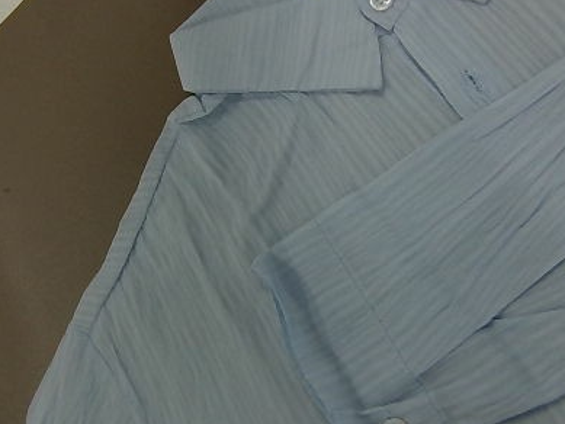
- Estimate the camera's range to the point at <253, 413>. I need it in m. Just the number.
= 0.346
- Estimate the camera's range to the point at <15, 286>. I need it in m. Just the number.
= 0.436
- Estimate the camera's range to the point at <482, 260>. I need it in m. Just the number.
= 0.303
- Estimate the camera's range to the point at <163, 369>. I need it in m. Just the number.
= 0.375
